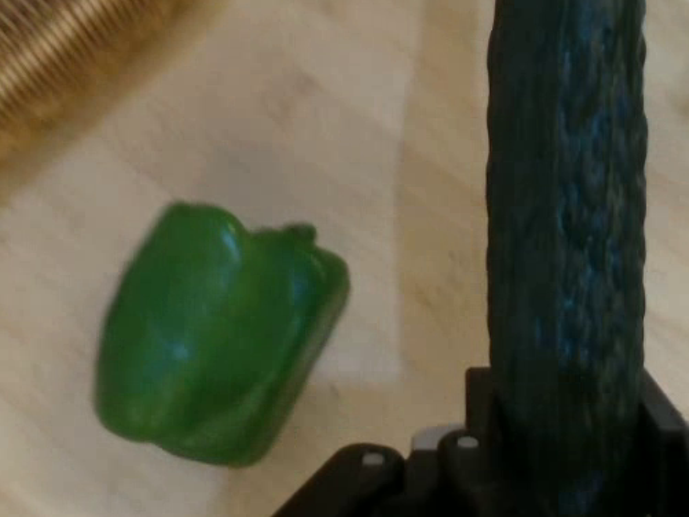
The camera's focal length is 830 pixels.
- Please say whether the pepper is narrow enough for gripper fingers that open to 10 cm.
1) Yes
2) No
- 1) Yes
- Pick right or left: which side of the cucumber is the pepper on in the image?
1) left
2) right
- 1) left
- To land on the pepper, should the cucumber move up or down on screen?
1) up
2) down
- 2) down
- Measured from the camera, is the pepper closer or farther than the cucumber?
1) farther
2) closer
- 1) farther
